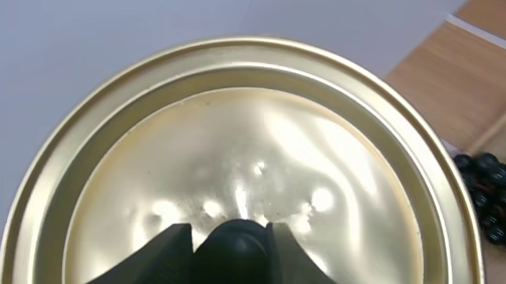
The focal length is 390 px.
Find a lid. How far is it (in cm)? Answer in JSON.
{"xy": [262, 129], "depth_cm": 15.3}
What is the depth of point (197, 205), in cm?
15.0
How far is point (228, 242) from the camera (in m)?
0.118
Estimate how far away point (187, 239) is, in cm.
11.6
